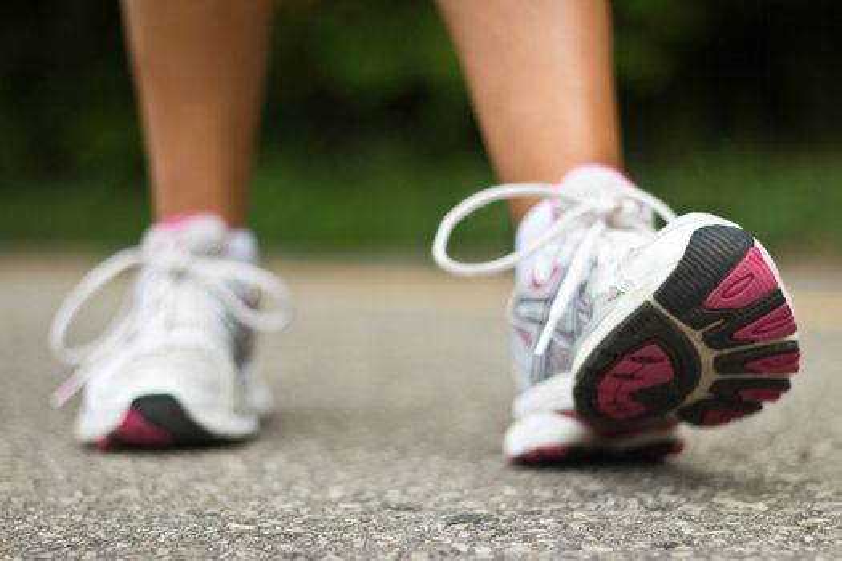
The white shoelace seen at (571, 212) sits 95.5 centimeters from the camera.
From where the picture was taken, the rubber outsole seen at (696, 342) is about 86.0 centimeters away.
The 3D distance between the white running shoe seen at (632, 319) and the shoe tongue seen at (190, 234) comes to 35.1 centimeters.
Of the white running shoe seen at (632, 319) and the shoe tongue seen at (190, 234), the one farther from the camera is the shoe tongue.
